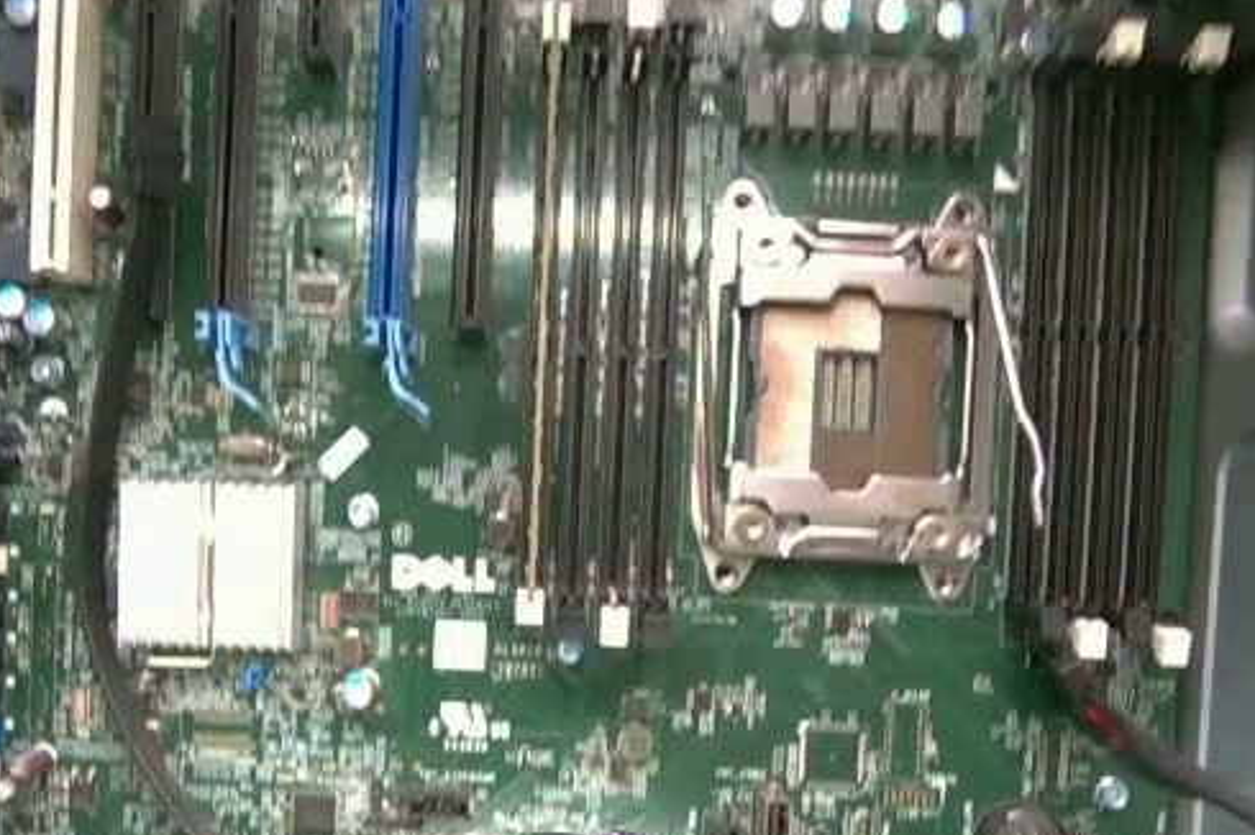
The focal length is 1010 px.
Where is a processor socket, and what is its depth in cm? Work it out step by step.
Position in the image: (846, 372)
Opposite edges: (840, 558), (852, 223)
Size in the image = sqrt((852 - 840)^2 + (558 - 223)^2) = 335 px
Real size ≈ 8.4 cm
Depth = focal length * real size / size in the image = 1010 * 8.4 / 335 = 25.3 cm
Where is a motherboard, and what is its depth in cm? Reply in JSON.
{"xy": [659, 385], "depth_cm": 25.3}
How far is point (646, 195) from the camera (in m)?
0.253
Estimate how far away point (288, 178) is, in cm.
25.5
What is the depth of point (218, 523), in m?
0.248
